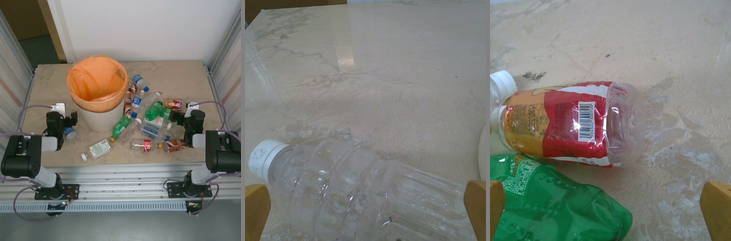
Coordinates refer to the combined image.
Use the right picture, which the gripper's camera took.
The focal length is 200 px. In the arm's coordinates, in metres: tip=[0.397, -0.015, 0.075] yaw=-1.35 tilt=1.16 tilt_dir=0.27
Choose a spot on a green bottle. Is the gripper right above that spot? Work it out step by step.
Green bottle: at (542, 206)
Going straight down, the gripper lands at: (606, 204)
Error right in the picture: about -0.038 m
Error up in the picture: about -0.001 m
Picture right, in the arm's axes = (cos(yaw), sin(yaw)) = (cos(-1.35), sin(-1.35)) = (0.219, -0.976)
Picture up, in the arm's axes = (-sin(yaw), cos(yaw)) = (0.976, 0.219)
Move = error right * picture right + error up * picture up = -0.038 * (0.219, -0.976) + (-0.001) * (0.976, 0.219) = (-0.009, 0.037) m
Goal = tip + move = (0.397, -0.015) + (-0.009, 0.037) = (0.388, 0.022) m
Length of the move = sqrt((-0.009)^2 + 0.037^2) = 0.038 m
Lined up (within 0.02 m)? 0.038 >= 0.02, so no
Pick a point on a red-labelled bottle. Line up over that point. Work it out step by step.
Red-labelled bottle: at (566, 123)
Going straight down, the gripper lands at: (606, 204)
Error right in the picture: about -0.024 m
Error up in the picture: about 0.045 m
Picture right, in the arm's axes = (cos(yaw), sin(yaw)) = (cos(-1.35), sin(-1.35)) = (0.219, -0.976)
Picture up, in the arm's axes = (-sin(yaw), cos(yaw)) = (0.976, 0.219)
Move = error right * picture right + error up * picture up = -0.024 * (0.219, -0.976) + 0.045 * (0.976, 0.219) = (0.039, 0.033) m
Goal = tip + move = (0.397, -0.015) + (0.039, 0.033) = (0.436, 0.018) m
Length of the move = sqrt(0.039^2 + 0.033^2) = 0.051 m
Lined up already (within 0.02 m)? 0.051 >= 0.02, so no
